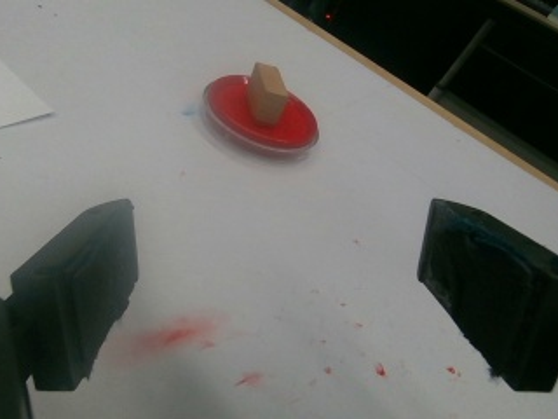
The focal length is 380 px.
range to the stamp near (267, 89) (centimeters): 21.8
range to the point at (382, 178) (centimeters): 27.7
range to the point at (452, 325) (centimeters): 20.0
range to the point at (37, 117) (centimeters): 18.3
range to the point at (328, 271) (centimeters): 19.1
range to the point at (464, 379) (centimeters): 17.8
